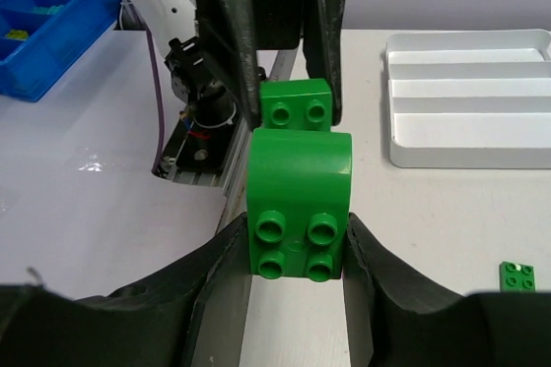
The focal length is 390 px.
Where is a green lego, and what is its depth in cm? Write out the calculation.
Pixel: (516, 275)
Endpoints: (500, 276), (533, 276)
Size in pixels = 533 − 500 = 33 px
True size ≈ 3.5 cm
Distance = focal length × true size / size in pixels = 390 × 3.5 / 33 = 41.4 cm
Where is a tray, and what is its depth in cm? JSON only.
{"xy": [480, 98], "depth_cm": 55.5}
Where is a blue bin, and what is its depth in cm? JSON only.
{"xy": [69, 5], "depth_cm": 69.7}
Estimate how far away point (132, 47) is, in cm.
76.3
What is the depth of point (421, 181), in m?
0.507
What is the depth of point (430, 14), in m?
0.734
